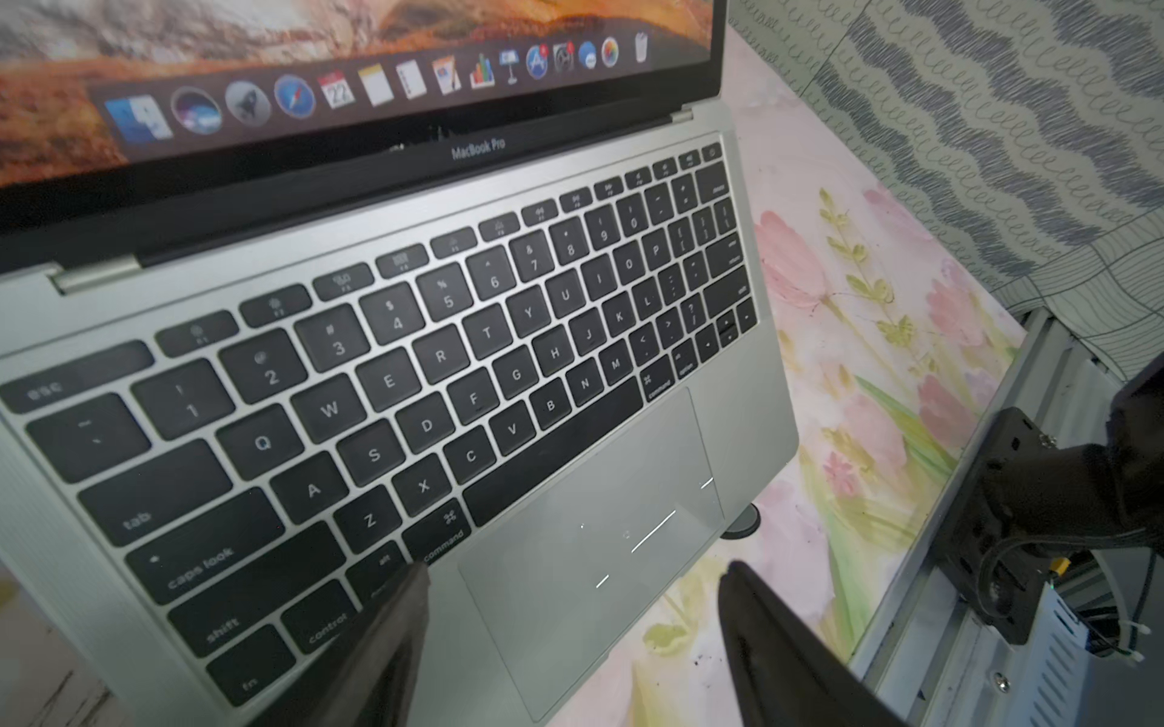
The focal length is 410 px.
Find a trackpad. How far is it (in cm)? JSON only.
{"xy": [571, 569], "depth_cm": 18.3}
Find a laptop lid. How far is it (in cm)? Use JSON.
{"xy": [200, 122], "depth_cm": 10.6}
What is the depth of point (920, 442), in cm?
33.4
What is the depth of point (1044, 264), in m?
0.473
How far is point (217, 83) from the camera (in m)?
0.105
